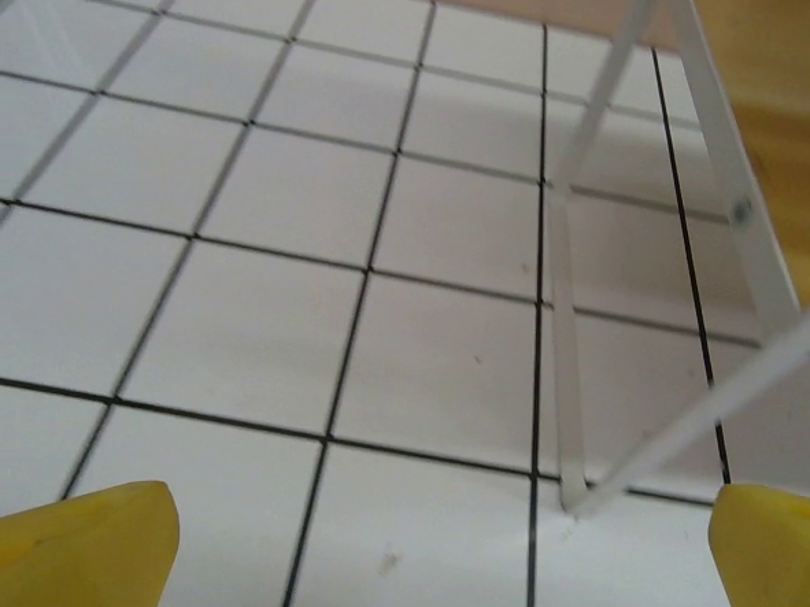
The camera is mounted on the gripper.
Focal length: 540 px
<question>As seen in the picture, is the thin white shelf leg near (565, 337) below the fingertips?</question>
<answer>no</answer>
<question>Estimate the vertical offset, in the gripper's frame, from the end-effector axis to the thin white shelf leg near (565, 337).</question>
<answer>2.9 in down</answer>
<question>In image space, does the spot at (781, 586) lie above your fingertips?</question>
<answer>no</answer>
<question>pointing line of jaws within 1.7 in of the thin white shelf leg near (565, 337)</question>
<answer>no</answer>
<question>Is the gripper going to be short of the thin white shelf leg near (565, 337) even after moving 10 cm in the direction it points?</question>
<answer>yes</answer>
